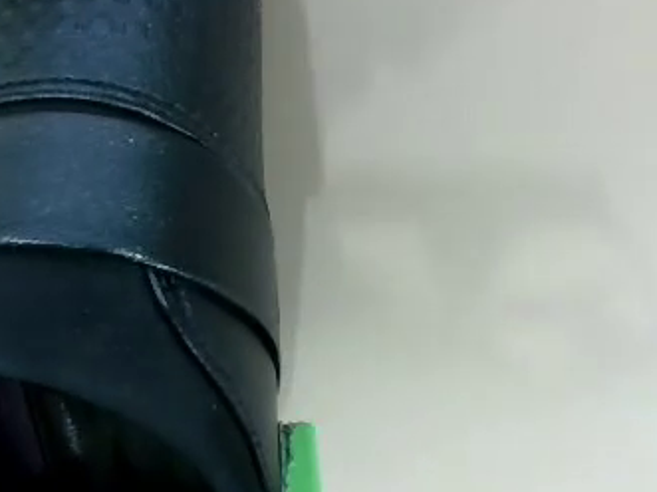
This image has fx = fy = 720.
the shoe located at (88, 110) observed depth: 10cm
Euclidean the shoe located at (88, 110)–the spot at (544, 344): 17cm
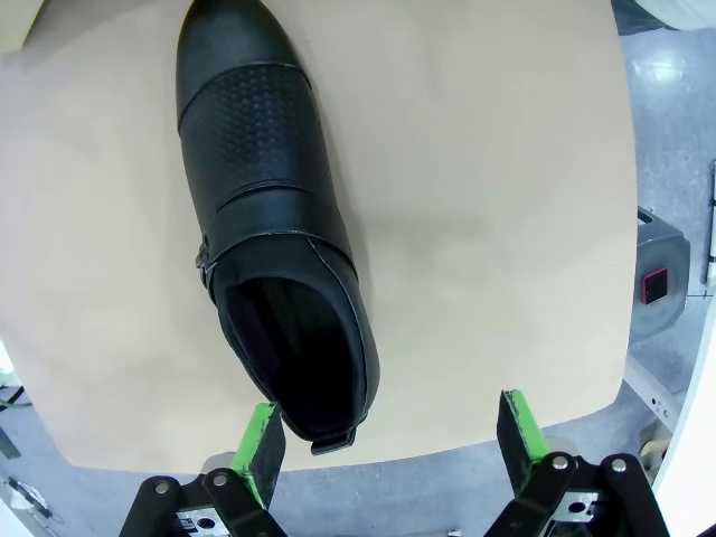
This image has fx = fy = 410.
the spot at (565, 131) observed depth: 24cm
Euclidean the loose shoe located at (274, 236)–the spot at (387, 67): 14cm
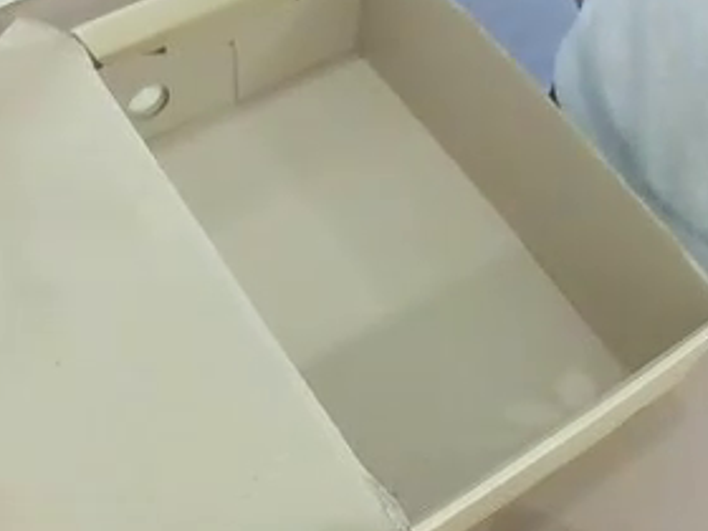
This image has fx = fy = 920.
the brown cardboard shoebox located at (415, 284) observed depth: 57cm
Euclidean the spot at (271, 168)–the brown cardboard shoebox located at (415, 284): 12cm
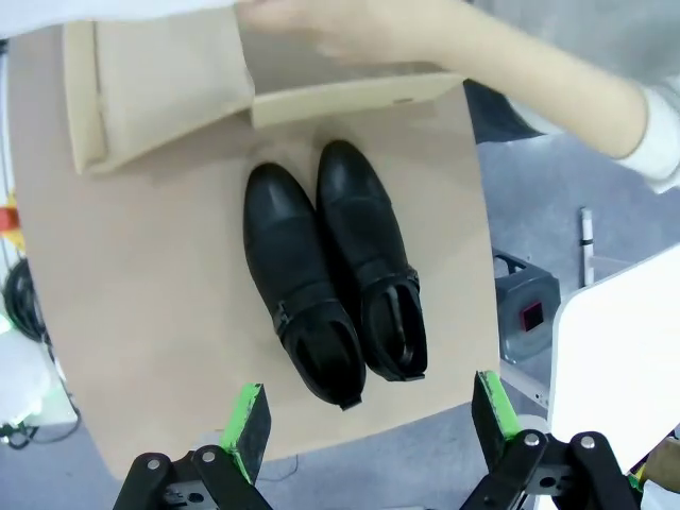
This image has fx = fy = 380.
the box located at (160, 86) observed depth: 38cm
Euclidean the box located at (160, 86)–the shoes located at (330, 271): 29cm
